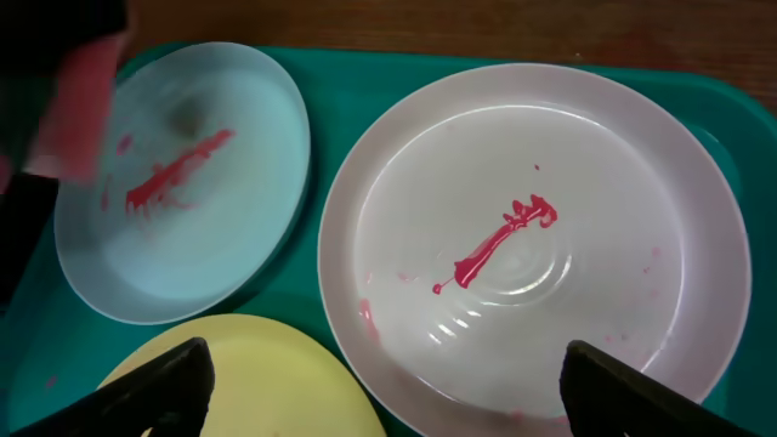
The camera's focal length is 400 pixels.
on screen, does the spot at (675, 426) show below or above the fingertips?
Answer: below
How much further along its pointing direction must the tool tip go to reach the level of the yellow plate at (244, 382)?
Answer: 3.3 in
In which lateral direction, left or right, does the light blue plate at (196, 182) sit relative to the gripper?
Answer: left
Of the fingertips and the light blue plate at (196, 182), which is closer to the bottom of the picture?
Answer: the fingertips
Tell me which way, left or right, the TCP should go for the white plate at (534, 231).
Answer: right
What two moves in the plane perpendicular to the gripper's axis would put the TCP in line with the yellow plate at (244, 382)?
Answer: 3.0 in left; 3.9 in down
